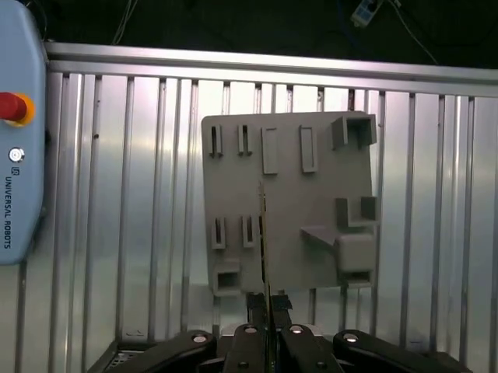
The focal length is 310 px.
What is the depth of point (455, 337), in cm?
38.9
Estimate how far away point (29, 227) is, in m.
0.338
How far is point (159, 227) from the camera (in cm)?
38.1
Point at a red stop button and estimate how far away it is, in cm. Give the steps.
Position in the image: (12, 105)
Endpoints: (14, 94), (14, 121)
Span in the image = 121 − 94 = 27 px
Real span ≈ 2.8 cm
Distance from the camera = focal length × real span ÷ span in the image = 310 × 2.8 ÷ 27 = 32.1 cm
